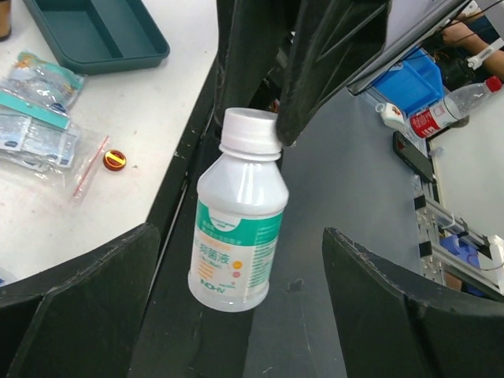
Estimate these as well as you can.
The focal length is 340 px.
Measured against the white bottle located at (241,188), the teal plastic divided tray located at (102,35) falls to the left in the image.
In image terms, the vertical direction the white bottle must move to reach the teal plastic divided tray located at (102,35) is up.
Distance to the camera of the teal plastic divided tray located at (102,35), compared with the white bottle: farther.
